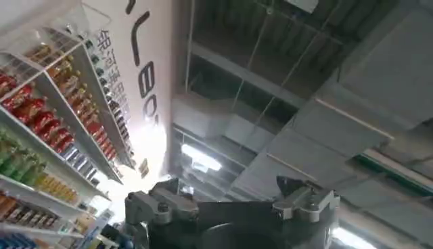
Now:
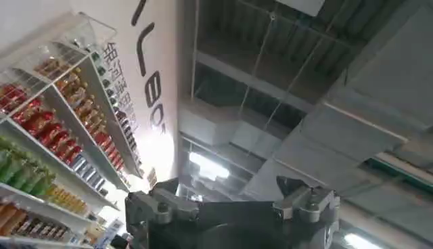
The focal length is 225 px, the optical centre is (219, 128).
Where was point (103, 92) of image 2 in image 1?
[96, 81]
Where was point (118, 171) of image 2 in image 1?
[110, 161]
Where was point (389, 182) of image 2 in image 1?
[374, 177]
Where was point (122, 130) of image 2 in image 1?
[115, 120]
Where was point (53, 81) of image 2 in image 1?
[44, 68]
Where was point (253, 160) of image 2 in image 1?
[245, 153]
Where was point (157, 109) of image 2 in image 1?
[151, 100]
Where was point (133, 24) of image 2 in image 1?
[128, 13]
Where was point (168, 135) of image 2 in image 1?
[161, 127]
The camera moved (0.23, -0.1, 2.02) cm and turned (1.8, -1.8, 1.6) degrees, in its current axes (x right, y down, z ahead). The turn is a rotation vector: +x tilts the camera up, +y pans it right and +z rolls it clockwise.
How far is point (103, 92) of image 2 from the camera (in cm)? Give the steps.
Same point in image 1: (96, 81)
Lens distortion: small
With the camera's turn undone = (96, 81) rotated by (-1.8, 1.8, -1.6) degrees = (105, 92)
Parallax in x = 105 - 103 = 2 px, too small to triangulate
Depth ~ 198.4 cm
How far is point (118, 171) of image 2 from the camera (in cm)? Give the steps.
Same point in image 1: (110, 161)
Lens distortion: small
With the camera's turn undone = (110, 161) rotated by (-1.8, 1.8, -1.6) degrees = (119, 171)
Parallax in x = 119 - 118 = 1 px, too small to triangulate
Depth ~ 331.4 cm
